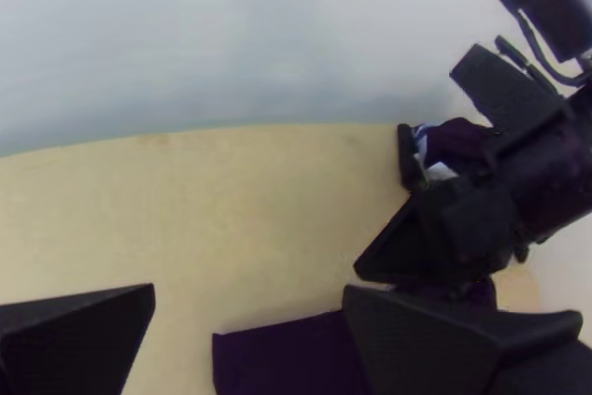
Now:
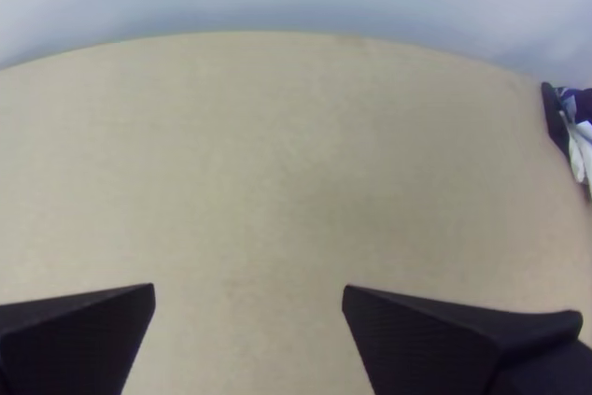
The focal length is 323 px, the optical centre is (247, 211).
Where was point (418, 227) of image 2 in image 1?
[204, 331]
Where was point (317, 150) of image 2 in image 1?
[101, 268]
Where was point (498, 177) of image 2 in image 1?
[315, 256]
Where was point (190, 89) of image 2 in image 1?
[5, 216]
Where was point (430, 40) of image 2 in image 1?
[256, 112]
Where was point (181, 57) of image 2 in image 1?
[2, 182]
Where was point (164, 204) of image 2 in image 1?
out of view
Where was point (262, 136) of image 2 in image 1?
[55, 259]
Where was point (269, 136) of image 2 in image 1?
[61, 259]
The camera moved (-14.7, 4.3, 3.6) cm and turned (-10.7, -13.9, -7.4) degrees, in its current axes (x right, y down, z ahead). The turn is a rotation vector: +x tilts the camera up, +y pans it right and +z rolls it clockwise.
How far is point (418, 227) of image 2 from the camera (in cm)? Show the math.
In image 1: (204, 331)
Lens distortion: too large to triangulate
Depth ~ 28.6 cm
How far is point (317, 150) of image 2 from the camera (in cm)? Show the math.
In image 1: (101, 268)
Lens distortion: too large to triangulate
Depth ~ 31.0 cm
